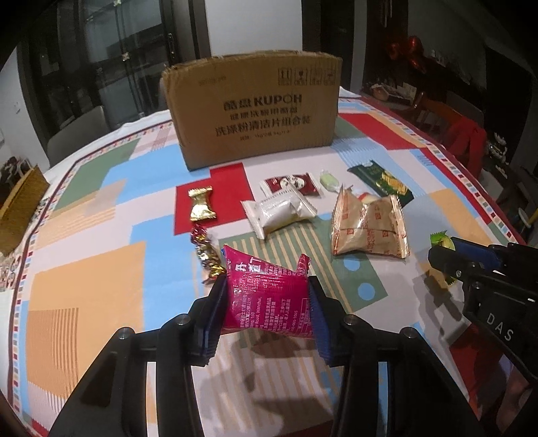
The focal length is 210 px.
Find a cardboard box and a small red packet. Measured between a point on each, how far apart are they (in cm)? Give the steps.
Cardboard box: pixel (236, 107), depth: about 22.3 cm
Small red packet: pixel (305, 184), depth: about 22.3 cm
Offset across the image: about 12.9 cm
Depth offset = 22.3 - 22.3 = 0.0 cm
Total distance = sqrt(offset across the image^2 + depth offset^2) = sqrt(12.9^2 + 0.0^2) = 12.9 cm
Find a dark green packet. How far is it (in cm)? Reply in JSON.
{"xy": [370, 173], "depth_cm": 24.4}
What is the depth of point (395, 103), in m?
1.68
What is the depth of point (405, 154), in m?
0.30
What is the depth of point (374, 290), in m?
0.16
